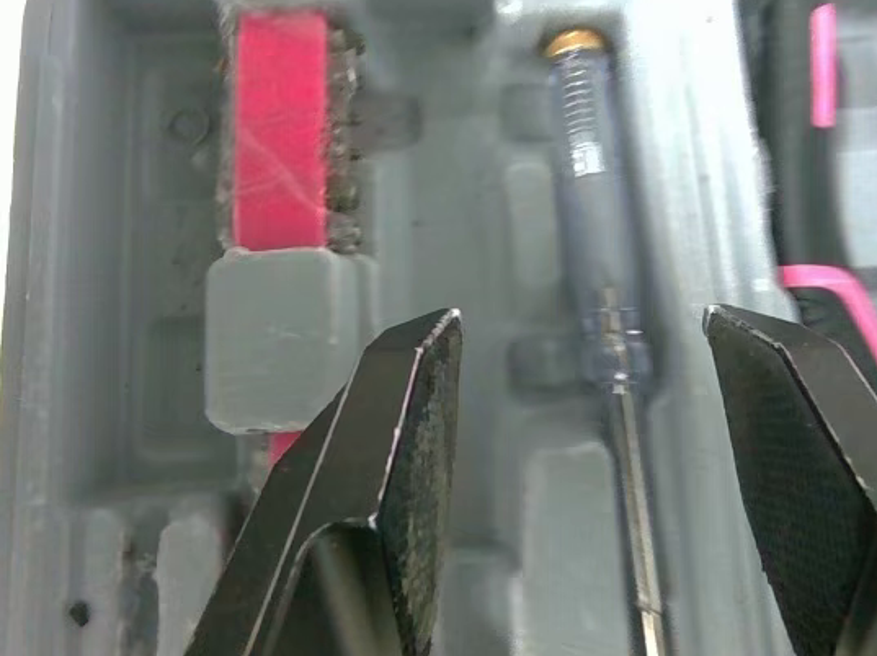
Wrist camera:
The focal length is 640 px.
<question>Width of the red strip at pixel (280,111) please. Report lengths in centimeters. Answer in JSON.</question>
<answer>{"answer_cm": 1.7}</answer>
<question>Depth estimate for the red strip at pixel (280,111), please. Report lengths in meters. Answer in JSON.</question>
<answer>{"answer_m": 0.124}</answer>
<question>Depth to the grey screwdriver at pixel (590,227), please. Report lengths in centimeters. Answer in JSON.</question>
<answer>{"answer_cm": 12.6}</answer>
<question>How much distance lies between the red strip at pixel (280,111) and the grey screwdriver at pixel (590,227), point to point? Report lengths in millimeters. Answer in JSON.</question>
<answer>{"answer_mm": 64}</answer>
